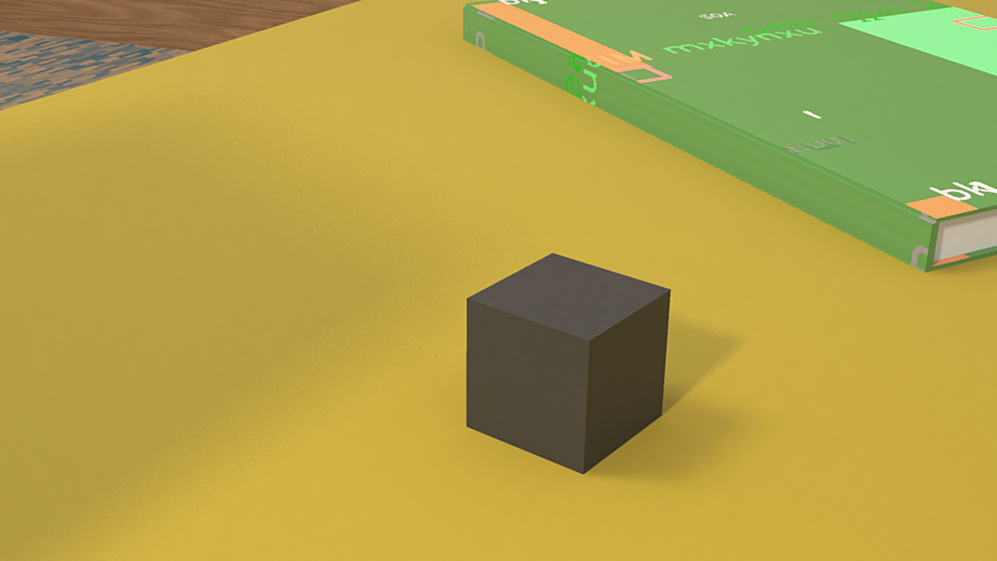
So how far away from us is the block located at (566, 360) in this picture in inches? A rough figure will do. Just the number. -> 8
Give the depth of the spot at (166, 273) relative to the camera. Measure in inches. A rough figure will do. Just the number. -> 11
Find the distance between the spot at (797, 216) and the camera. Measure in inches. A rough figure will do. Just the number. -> 12
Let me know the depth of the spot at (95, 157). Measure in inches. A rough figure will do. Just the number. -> 13
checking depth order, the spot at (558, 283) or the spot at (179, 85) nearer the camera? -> spot at (558, 283)
